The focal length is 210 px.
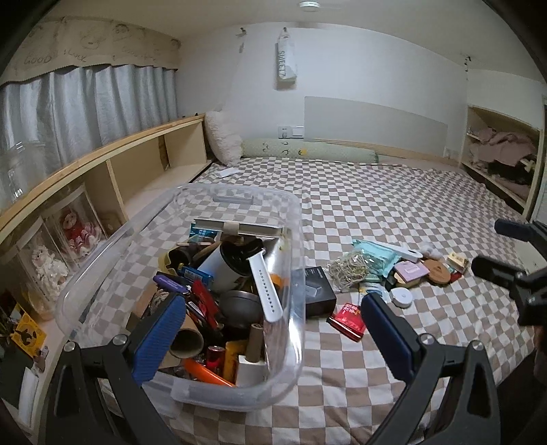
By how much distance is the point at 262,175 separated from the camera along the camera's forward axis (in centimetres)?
101.0

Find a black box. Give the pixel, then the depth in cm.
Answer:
[318,291], 39.0 cm

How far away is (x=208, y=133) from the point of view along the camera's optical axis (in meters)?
1.02

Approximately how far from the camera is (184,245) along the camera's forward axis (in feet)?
1.12

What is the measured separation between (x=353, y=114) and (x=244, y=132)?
75.5cm

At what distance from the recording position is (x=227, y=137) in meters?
1.06

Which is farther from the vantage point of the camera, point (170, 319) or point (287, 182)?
point (287, 182)

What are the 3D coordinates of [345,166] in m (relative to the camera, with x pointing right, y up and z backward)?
(0.435, 0.398, -1.137)

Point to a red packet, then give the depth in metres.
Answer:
(349, 317), 0.373 metres

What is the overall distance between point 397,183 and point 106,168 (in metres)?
1.22

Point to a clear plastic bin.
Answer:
(294, 260)

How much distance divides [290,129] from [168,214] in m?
1.16

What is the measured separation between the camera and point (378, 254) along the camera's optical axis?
0.47 m

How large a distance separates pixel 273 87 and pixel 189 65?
0.62 m

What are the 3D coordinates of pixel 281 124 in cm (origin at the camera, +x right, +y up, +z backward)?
(6.9, 73.2, -125.7)

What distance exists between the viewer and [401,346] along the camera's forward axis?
0.06m

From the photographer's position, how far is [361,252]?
1.585 feet

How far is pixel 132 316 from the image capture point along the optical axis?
0.22m

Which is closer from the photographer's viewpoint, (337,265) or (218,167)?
(337,265)

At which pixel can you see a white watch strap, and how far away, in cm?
(265,288), 25.3 cm

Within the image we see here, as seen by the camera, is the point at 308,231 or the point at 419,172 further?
the point at 419,172
